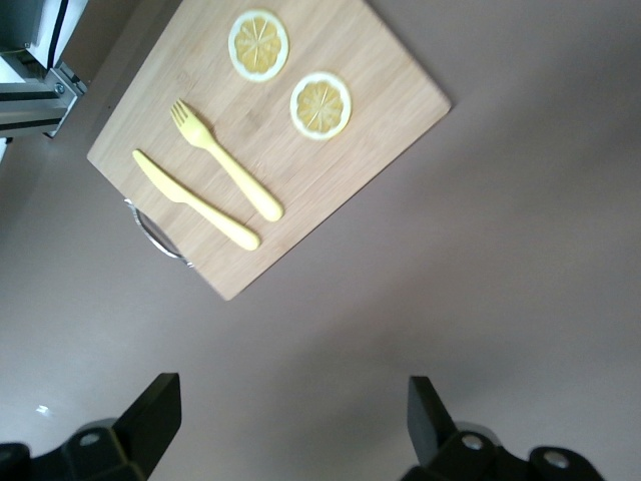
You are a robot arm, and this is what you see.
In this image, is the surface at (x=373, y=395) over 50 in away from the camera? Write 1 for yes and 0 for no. 0
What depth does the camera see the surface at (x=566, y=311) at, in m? 0.390 m
